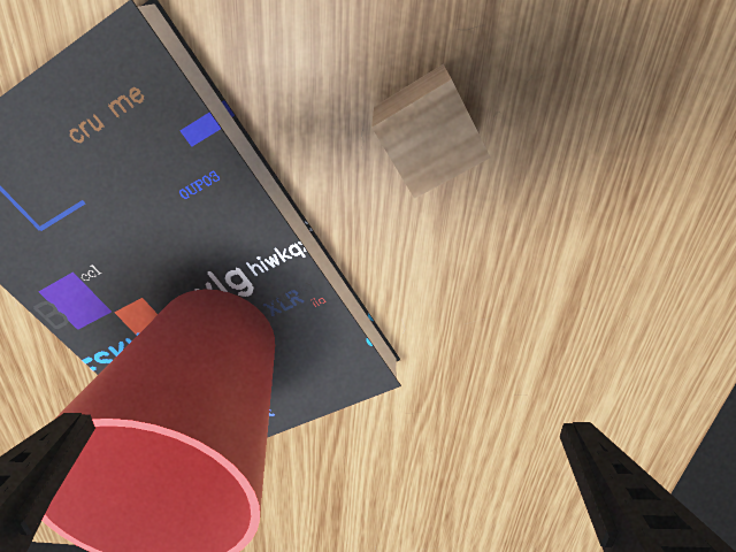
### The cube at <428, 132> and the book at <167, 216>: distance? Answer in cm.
11.1 cm

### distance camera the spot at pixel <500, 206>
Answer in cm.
22.5 cm

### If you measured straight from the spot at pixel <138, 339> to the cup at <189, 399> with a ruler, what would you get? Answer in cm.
4.7 cm

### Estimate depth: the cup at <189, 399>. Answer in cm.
16.2 cm

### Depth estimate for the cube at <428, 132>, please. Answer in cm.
17.8 cm

